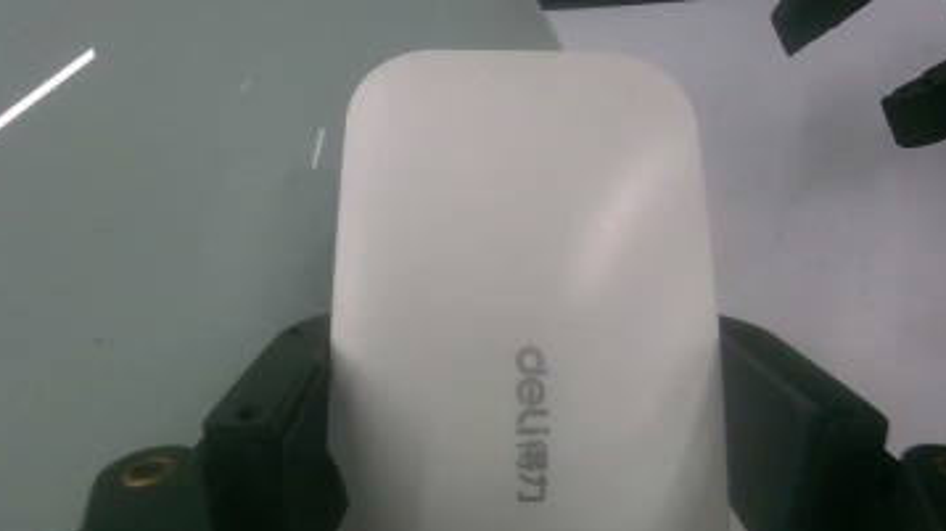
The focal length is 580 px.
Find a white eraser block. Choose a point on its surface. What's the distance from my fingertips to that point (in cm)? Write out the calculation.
Where the fingertips would meet: pixel (511, 355), depth ≈ 11.4 cm
White eraser block: pixel (527, 405), depth ≈ 8.5 cm
Ahead = object depth - fingertip depth = 8.5 - 11.4 = -2.9 cm
Right of the fingertips ≈ 0.0 cm
Down from the fingertips ≈ 0.6 cm
Total distance = √(ahead² + right² + down²) = √((-2.9)² + 0.0² + 0.6²) = 3.0 cm
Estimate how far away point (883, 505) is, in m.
0.067
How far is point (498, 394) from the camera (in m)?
0.085
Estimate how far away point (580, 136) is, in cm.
9.3
